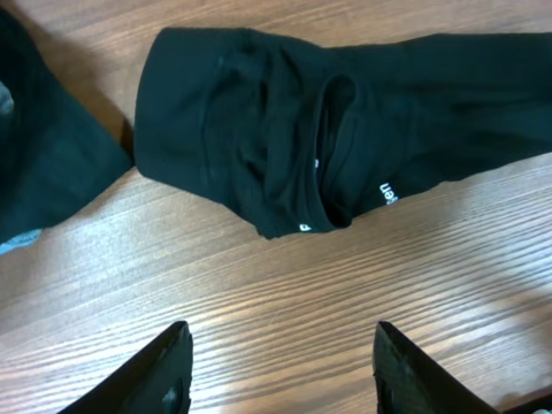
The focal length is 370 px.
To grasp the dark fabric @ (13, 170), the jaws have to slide left.
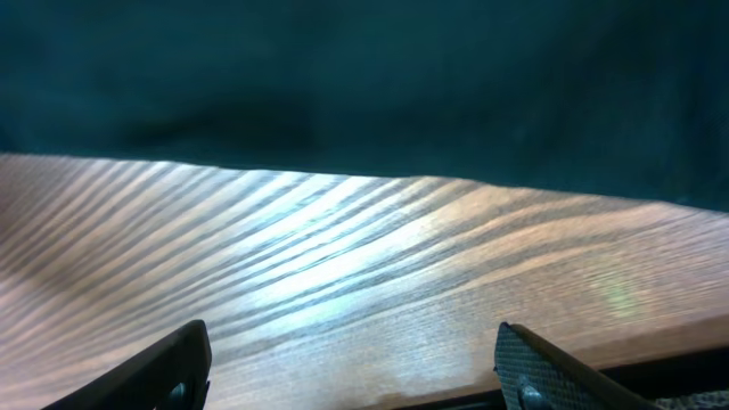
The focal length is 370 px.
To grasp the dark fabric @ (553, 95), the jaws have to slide right.
